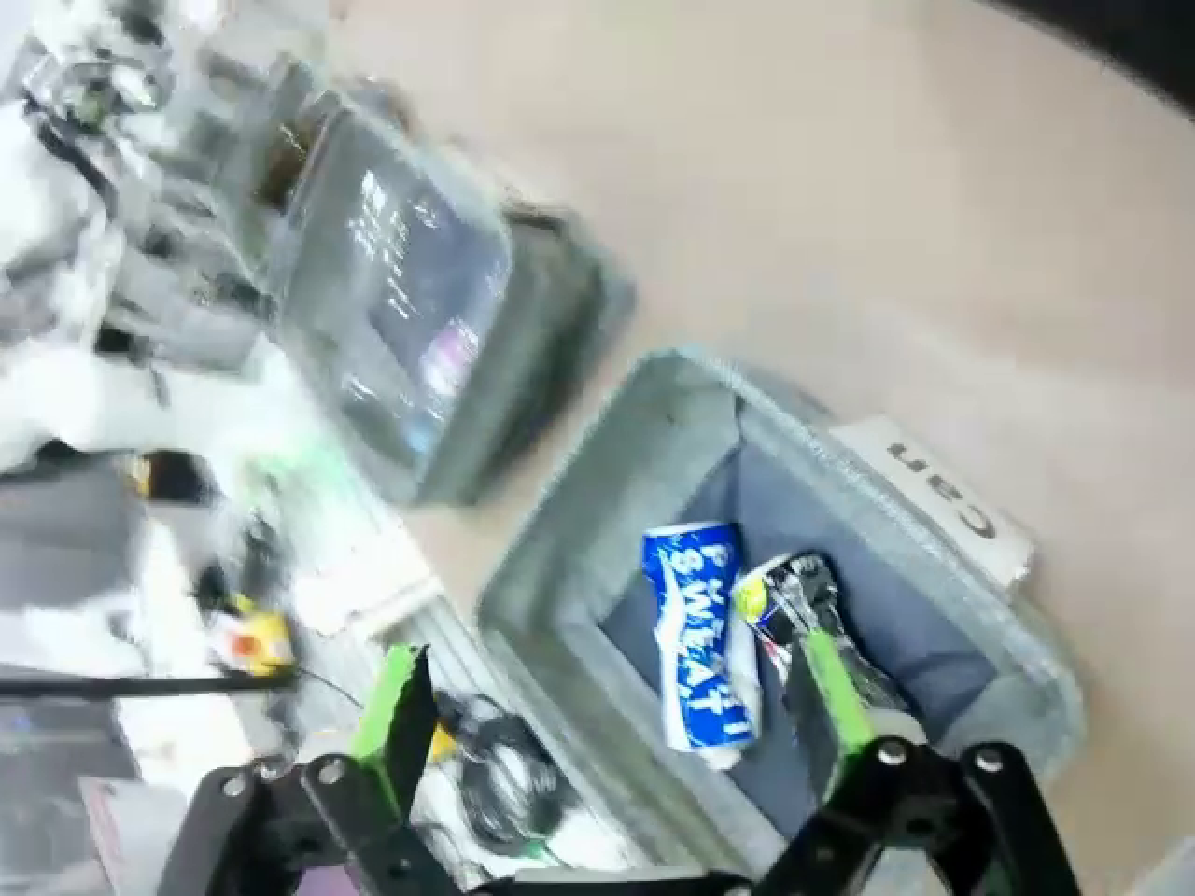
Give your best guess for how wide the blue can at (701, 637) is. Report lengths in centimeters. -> 4.8 centimeters.
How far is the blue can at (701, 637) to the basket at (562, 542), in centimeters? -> 11.2 centimeters.
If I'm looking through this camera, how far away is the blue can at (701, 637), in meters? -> 0.346 meters.
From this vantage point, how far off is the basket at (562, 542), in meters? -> 0.416 meters.
